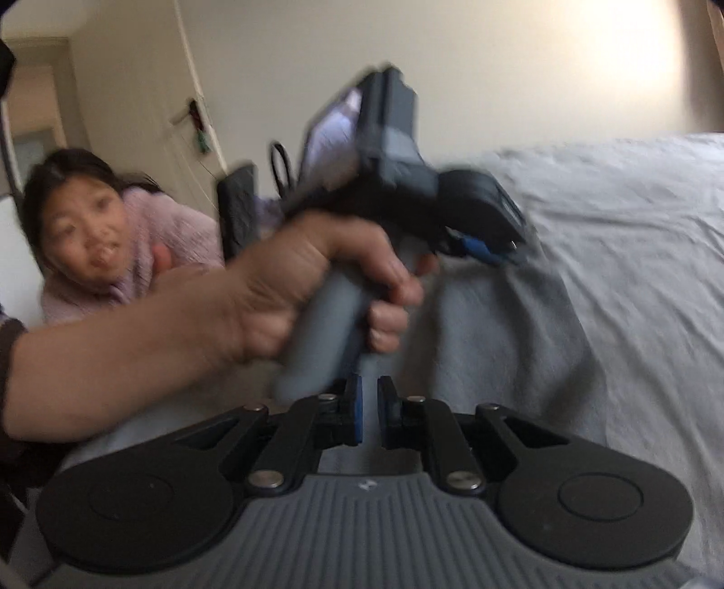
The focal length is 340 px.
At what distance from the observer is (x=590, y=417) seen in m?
0.13

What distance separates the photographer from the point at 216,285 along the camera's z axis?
167mm

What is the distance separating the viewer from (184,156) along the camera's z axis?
1289 mm

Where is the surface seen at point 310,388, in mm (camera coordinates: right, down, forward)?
(-27, 43, 160)

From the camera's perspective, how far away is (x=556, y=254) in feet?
0.90

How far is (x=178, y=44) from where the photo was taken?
3.288ft

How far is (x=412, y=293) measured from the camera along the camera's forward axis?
18.9 centimetres

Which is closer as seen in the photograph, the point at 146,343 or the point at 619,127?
the point at 146,343

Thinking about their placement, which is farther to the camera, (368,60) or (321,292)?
(368,60)

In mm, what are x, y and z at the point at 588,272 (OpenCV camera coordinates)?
(185, -24, 234)

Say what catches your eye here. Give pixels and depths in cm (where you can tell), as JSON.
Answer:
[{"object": "bed sheet", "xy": [634, 236], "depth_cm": 25.7}, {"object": "pink fleece", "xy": [150, 236]}]

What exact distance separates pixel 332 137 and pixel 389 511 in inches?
7.34

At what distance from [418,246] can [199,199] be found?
4.987 feet

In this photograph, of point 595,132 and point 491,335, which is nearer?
point 491,335

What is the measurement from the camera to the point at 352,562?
3.8cm

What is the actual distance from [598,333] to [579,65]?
163.0 centimetres

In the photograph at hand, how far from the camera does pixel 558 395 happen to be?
0.496 ft

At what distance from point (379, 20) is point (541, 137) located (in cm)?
87.9
